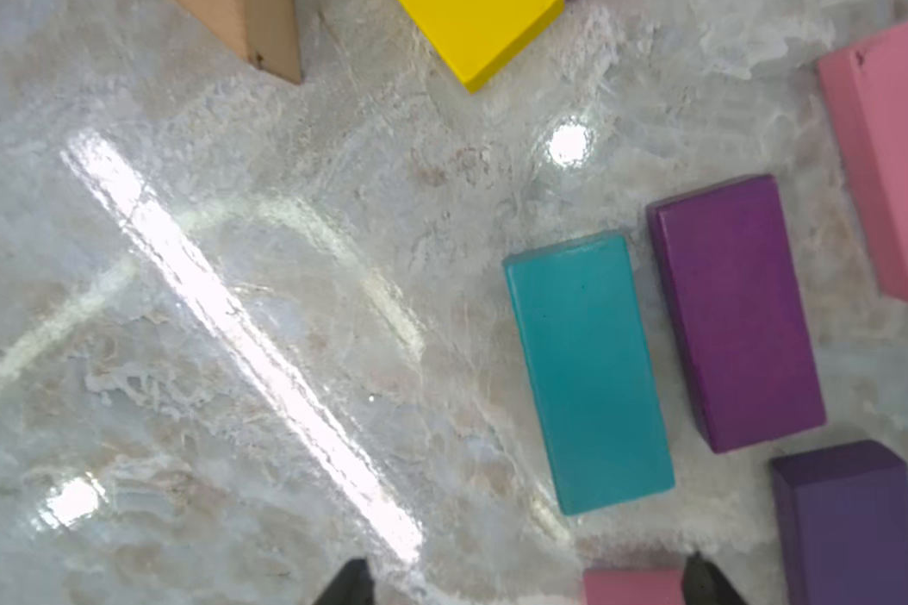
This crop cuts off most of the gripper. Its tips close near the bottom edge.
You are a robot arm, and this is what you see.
Query: Horizontal alignment with the purple block seen at (846, 487) requires moving which way, left or right?
Result: right
Query: How far to go forward till I'm level with the pink block seen at (904, 89)? Use centimeters.
Result: 7.8 centimetres
Query: what move, relative to the hand itself, reaches the matte teal rectangular block seen at (570, 283)
Use centimeters.
Result: 0.7 centimetres right, 2.1 centimetres up, 6.0 centimetres forward
